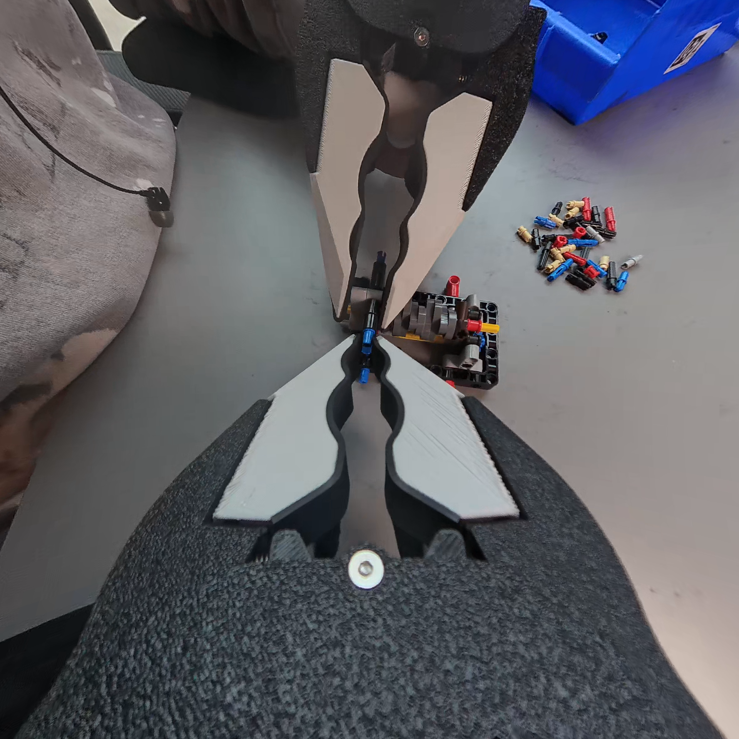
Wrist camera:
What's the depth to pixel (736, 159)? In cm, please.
Around 28.2 centimetres
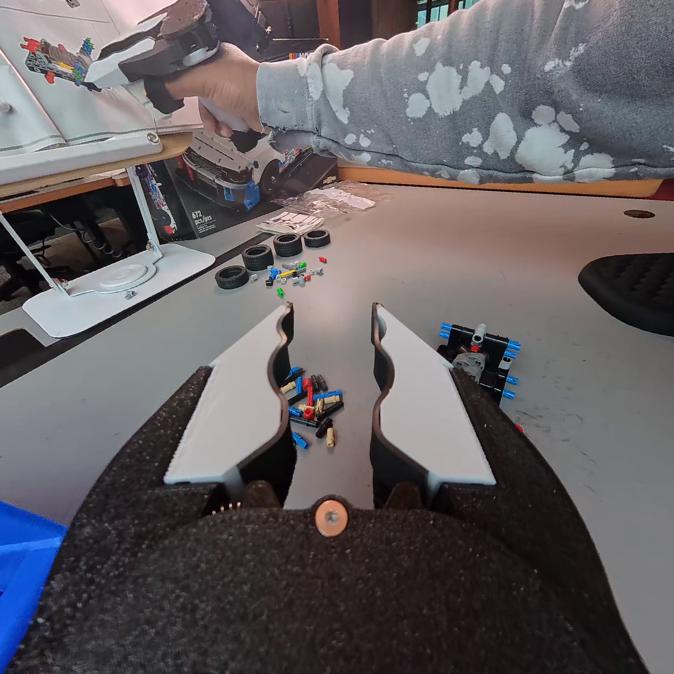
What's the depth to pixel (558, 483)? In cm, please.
Around 6.2 centimetres
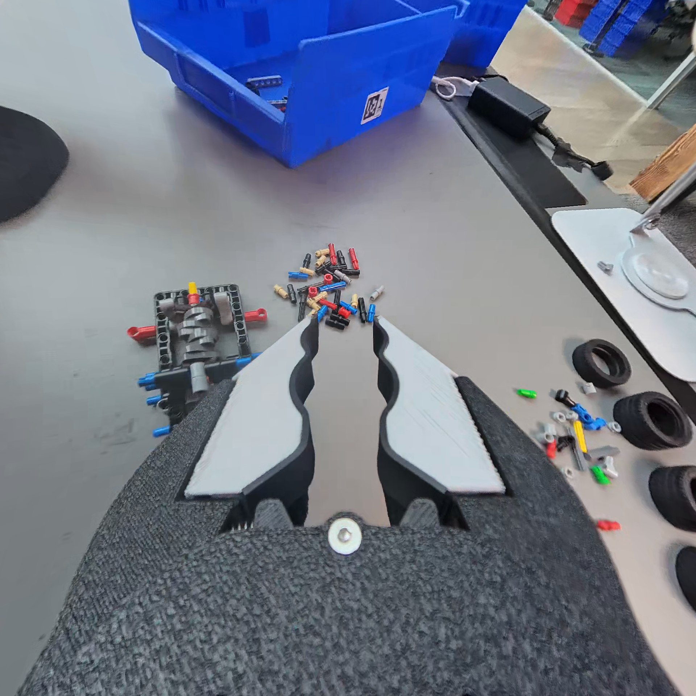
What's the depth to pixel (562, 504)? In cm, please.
Around 6.1 centimetres
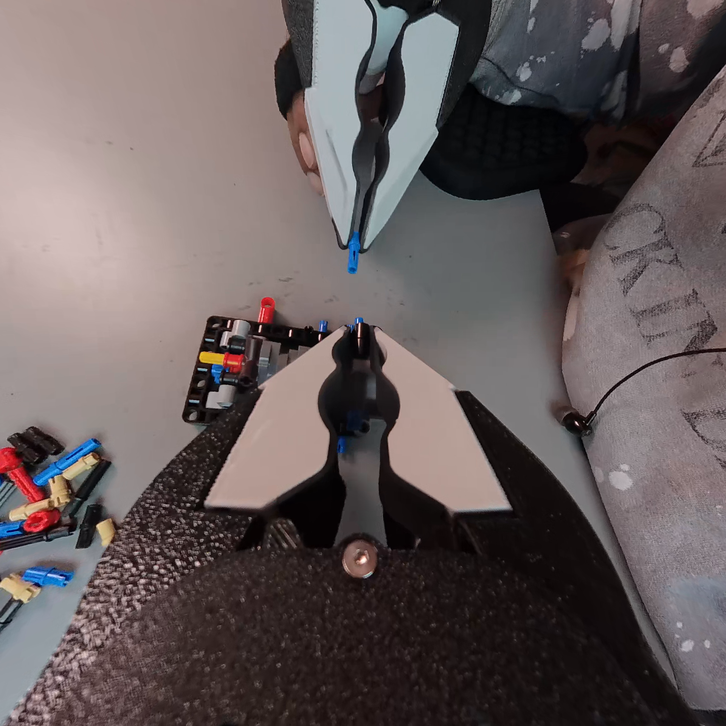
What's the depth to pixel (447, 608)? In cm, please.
Around 4.6 centimetres
